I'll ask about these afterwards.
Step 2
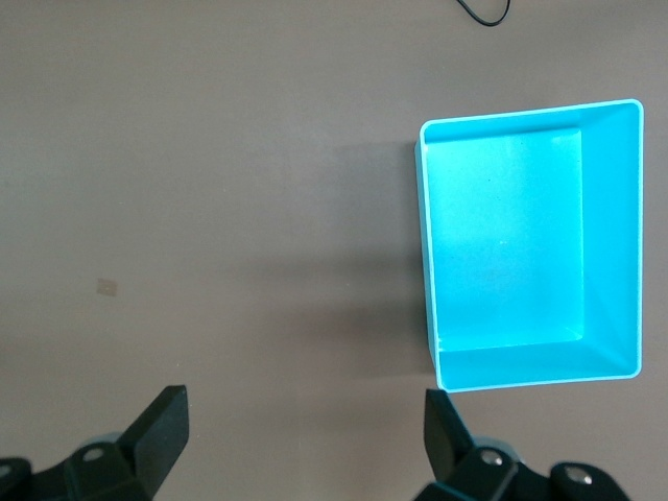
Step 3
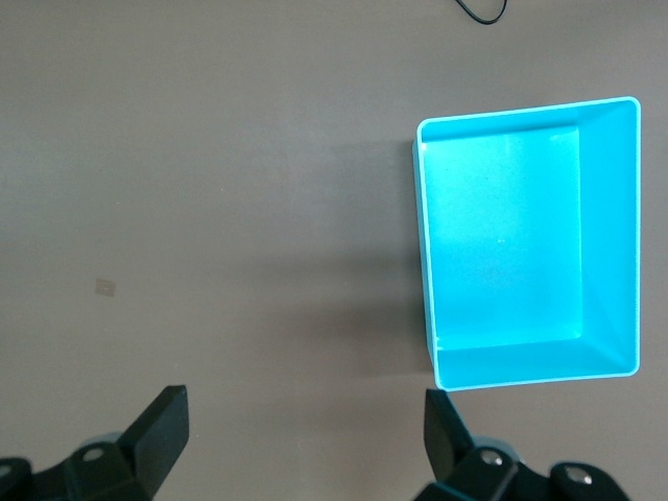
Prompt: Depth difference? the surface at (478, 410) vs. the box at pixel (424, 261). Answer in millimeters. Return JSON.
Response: {"answer_mm": 84}

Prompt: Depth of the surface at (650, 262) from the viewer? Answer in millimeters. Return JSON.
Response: {"answer_mm": 552}

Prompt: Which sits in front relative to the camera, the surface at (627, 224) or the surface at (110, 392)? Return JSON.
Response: {"answer": "surface at (627, 224)"}

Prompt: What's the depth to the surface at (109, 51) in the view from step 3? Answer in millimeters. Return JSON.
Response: {"answer_mm": 541}

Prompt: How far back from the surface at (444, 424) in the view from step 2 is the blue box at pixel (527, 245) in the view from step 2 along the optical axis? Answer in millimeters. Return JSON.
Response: {"answer_mm": 433}

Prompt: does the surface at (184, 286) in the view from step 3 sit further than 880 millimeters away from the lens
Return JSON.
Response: {"answer": false}

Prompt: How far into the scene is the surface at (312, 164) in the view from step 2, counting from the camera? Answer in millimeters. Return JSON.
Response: {"answer_mm": 552}

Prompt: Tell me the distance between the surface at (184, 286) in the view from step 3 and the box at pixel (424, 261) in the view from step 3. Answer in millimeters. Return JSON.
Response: {"answer_mm": 339}

